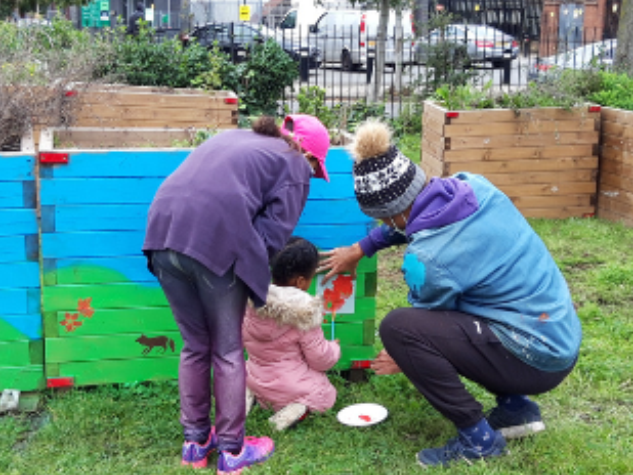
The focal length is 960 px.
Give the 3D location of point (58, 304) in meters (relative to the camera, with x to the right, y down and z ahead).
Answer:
(-1.18, 0.31, 4.36)

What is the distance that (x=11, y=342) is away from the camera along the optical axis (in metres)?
4.35

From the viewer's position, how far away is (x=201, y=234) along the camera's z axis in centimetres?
361

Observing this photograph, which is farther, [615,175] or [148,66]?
[148,66]

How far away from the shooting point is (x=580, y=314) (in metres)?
5.78

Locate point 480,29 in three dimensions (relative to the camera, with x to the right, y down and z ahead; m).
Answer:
(3.16, -4.01, 18.70)

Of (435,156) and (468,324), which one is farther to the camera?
(435,156)

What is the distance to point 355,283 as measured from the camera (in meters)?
4.75

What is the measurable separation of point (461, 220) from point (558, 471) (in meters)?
1.05

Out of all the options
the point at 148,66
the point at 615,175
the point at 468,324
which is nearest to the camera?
the point at 468,324

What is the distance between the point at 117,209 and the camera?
14.3 ft

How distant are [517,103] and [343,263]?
4.79 meters

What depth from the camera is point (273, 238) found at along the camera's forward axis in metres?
3.92

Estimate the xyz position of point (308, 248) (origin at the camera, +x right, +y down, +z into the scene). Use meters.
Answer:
(-0.04, 0.05, 4.12)

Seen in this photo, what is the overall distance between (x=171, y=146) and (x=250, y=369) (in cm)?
165

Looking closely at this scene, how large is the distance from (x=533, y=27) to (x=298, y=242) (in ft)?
47.0

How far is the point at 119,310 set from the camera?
4437 mm

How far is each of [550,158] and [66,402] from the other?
5441 mm

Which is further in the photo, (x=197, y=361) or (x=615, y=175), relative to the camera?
(x=615, y=175)

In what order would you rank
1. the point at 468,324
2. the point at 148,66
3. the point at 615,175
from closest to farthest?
1. the point at 468,324
2. the point at 615,175
3. the point at 148,66

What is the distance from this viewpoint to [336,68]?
85.7ft

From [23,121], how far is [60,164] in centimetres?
134

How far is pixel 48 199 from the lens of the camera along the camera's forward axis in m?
4.28
